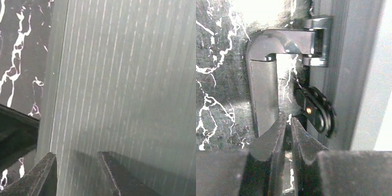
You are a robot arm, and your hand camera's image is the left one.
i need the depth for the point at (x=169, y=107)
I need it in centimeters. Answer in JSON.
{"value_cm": 12.9}
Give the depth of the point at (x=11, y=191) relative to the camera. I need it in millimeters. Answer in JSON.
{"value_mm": 88}
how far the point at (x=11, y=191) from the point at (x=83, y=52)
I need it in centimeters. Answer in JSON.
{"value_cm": 9.0}
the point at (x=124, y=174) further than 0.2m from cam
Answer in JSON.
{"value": false}
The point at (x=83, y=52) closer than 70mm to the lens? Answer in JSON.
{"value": false}
